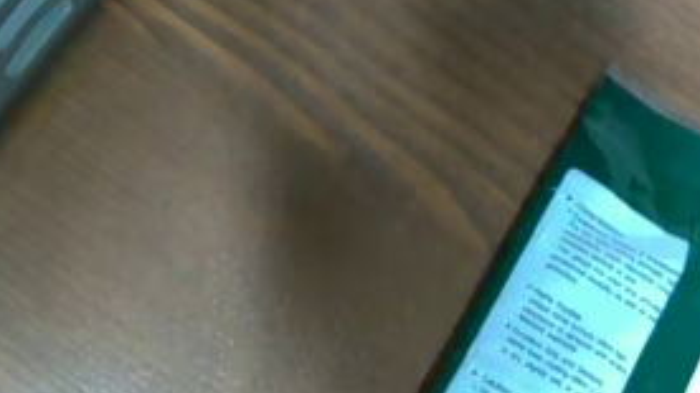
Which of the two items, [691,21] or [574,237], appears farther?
[691,21]

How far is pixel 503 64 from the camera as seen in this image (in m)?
0.302

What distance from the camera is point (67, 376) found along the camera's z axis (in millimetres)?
261

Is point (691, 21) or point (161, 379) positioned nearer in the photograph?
point (161, 379)

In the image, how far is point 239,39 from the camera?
29.1 cm

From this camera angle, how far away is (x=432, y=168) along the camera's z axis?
291mm

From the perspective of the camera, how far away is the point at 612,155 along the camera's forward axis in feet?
0.964

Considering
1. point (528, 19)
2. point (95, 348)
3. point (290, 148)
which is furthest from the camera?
point (528, 19)

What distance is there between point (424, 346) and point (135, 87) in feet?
0.432

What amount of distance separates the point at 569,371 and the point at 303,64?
0.138m

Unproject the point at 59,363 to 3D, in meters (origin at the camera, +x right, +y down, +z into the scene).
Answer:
(-0.091, 0.052, 0.262)

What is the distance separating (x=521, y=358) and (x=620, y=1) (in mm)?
146

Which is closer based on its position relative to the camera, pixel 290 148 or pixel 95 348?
pixel 95 348

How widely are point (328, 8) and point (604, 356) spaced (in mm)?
154

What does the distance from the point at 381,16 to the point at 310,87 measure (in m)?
0.038

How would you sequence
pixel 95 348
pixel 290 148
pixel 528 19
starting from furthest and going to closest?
pixel 528 19 → pixel 290 148 → pixel 95 348

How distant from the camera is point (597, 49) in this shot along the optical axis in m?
0.309

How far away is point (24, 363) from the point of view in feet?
0.854

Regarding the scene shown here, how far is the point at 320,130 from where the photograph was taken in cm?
28.8

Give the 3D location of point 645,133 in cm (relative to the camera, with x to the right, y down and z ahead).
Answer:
(10.9, -2.3, 30.0)

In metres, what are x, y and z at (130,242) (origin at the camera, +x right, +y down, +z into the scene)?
(-0.071, 0.015, 0.272)

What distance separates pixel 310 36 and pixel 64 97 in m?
0.087

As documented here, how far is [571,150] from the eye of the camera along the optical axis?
294mm
